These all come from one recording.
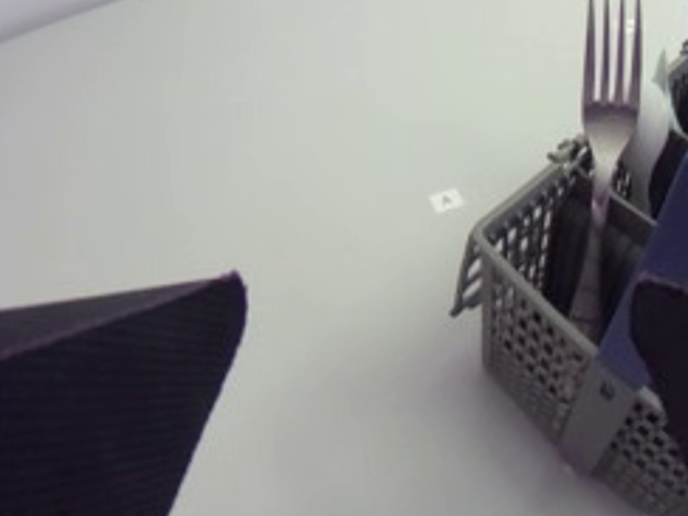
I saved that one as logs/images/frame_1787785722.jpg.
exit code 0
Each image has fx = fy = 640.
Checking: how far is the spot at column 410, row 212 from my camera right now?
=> 38.7 cm.
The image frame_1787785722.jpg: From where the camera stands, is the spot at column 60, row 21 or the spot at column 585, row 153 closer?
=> The spot at column 585, row 153.
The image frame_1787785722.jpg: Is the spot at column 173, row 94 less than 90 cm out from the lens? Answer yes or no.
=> Yes.
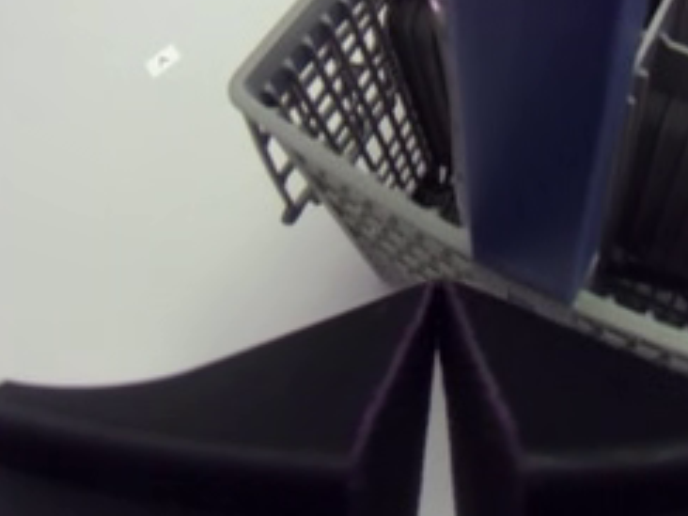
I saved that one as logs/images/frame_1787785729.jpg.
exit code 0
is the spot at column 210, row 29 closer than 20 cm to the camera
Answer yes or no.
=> No.
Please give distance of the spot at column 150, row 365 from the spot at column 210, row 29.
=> 17.2 cm.
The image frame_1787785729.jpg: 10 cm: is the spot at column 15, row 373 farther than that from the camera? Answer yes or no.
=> Yes.
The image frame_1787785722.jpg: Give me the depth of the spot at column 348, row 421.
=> 31.9 cm.
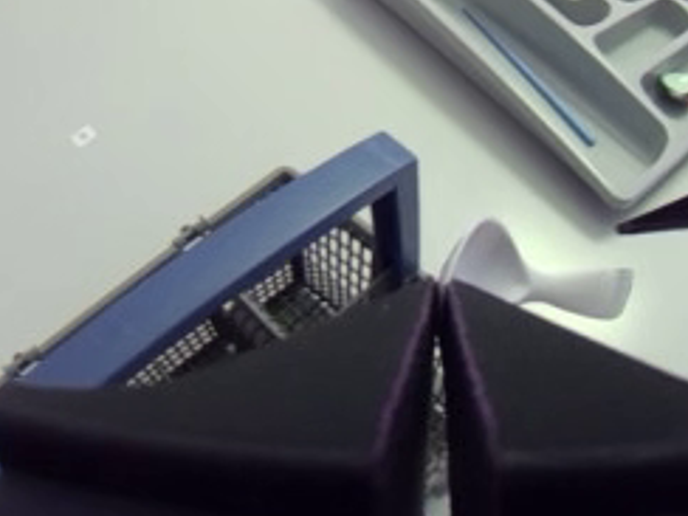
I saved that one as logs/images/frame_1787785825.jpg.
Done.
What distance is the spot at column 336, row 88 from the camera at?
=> 48.5 cm.
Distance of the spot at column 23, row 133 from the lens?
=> 46.5 cm.
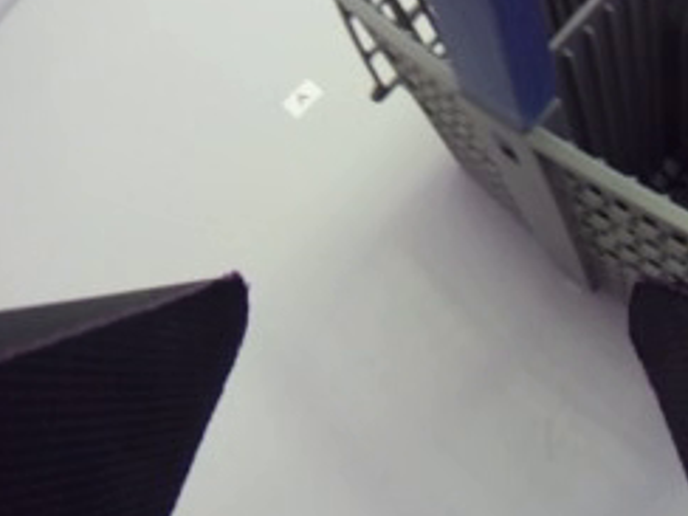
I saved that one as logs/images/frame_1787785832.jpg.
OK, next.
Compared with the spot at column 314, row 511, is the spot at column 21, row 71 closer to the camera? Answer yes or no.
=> No.
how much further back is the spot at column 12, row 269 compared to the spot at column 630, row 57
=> 21.7 cm.
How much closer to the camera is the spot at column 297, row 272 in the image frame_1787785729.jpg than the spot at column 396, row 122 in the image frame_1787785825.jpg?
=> 22.1 cm.
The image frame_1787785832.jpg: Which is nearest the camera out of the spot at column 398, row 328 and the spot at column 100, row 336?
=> The spot at column 100, row 336.
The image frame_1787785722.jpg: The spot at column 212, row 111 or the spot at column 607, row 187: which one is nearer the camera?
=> The spot at column 607, row 187.
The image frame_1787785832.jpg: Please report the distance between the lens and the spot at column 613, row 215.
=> 13.0 cm.
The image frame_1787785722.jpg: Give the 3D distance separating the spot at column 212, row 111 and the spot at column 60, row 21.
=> 27.1 cm.
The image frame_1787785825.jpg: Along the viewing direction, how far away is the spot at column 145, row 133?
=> 46.4 cm.
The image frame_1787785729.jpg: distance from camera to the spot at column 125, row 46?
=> 32.7 cm.
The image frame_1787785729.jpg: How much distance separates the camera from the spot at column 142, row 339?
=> 25.5 cm.
